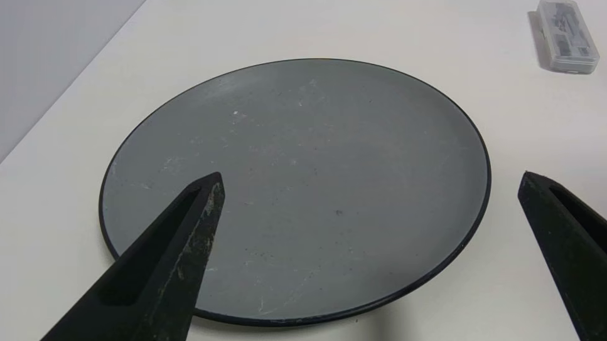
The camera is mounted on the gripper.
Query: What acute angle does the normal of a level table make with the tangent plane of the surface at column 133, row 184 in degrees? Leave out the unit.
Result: 58
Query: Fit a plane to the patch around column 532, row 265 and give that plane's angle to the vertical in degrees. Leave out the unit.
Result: 90
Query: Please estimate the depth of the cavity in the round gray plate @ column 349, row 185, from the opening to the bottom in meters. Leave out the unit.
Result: 0.016
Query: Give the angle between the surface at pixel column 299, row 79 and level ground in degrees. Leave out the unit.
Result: 24
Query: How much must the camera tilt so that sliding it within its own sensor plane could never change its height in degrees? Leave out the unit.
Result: 48
